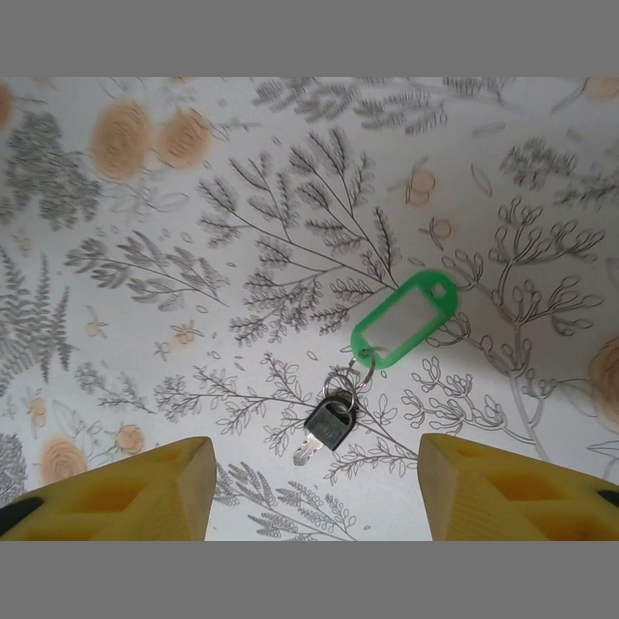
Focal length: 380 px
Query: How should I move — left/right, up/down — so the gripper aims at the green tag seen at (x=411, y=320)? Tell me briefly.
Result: Move 0.040 m right and 0.002 m up.
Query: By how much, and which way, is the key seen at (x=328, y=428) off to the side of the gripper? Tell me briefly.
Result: 0.006 m right, more or less.
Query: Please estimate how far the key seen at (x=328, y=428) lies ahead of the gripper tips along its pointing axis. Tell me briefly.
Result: Still 0.057 m.
